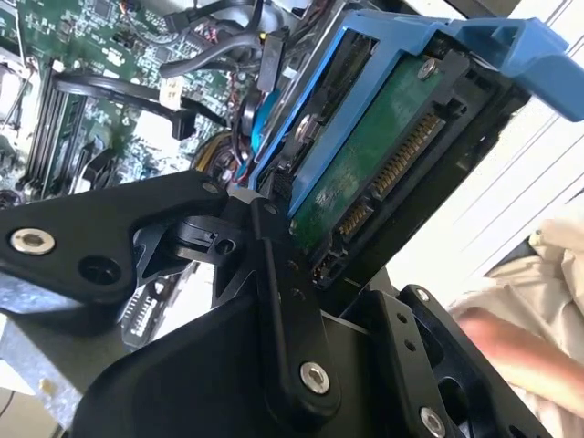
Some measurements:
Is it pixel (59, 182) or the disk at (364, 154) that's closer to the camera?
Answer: The disk at (364, 154)
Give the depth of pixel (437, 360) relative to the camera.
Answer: Around 102 millimetres
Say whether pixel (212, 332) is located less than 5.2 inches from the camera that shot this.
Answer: Yep
